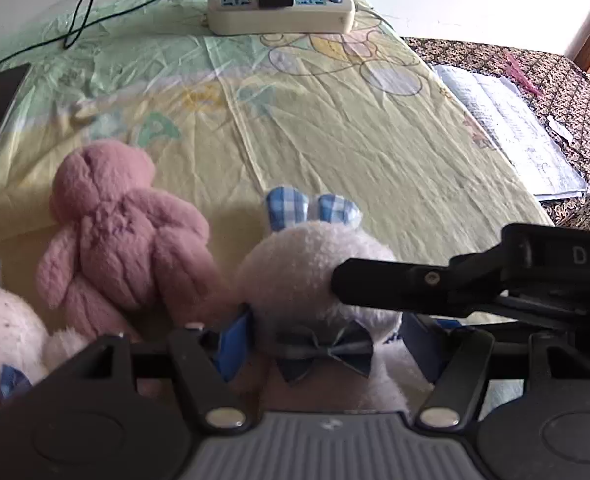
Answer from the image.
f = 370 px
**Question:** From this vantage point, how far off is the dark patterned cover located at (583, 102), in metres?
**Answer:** It's 0.65 metres away.

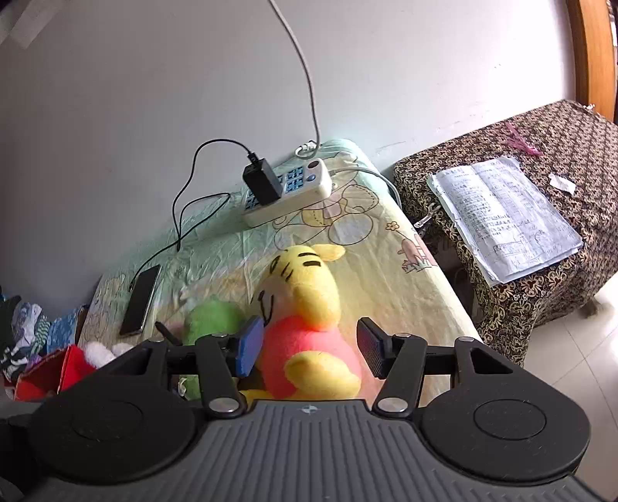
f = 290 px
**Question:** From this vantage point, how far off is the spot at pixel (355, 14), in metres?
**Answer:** It's 0.43 metres away.

